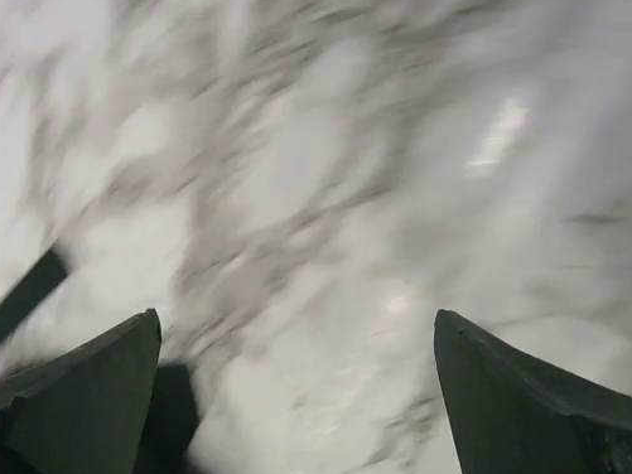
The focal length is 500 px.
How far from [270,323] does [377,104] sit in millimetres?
131

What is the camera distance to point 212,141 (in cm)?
28.0

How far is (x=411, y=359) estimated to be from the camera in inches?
9.66

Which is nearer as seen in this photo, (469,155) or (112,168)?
(469,155)

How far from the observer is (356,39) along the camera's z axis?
9.48 inches

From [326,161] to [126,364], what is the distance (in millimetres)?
158

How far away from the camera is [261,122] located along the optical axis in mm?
266

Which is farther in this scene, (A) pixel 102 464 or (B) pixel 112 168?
(B) pixel 112 168

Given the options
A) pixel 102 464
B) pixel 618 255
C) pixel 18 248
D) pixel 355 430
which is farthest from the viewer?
pixel 18 248

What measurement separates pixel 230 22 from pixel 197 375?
206mm

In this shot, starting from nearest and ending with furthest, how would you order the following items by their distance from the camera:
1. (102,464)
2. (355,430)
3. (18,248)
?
(102,464) → (355,430) → (18,248)

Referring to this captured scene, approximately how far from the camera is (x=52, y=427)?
8.8cm

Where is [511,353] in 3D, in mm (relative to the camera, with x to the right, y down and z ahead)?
(42, 25, 106)

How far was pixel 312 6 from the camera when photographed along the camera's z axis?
0.814 feet

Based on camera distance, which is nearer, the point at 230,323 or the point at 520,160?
the point at 520,160

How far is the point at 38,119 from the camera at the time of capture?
337 millimetres

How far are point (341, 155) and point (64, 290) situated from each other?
22.7 cm

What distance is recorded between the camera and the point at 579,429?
6.6cm

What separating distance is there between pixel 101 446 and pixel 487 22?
215 mm

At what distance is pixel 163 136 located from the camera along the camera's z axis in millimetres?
294

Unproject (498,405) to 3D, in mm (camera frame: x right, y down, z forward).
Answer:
(36, 33, 96)

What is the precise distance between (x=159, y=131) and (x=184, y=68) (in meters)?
0.040

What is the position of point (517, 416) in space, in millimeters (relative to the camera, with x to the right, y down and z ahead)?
(36, 32, 87)
